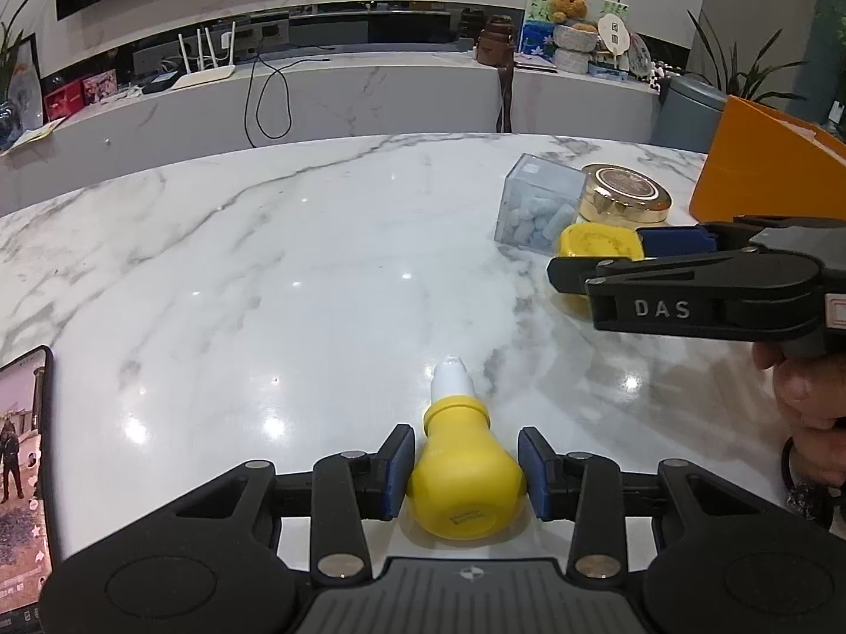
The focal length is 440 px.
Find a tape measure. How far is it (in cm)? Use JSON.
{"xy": [596, 242], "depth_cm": 22.6}
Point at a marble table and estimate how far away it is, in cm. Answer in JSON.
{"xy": [293, 271], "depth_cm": 23.6}
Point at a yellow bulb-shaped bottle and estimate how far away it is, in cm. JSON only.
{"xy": [466, 485], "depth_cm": 11.6}
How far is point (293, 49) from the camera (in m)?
1.154
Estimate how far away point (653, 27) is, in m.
1.290
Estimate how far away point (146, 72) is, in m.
0.996
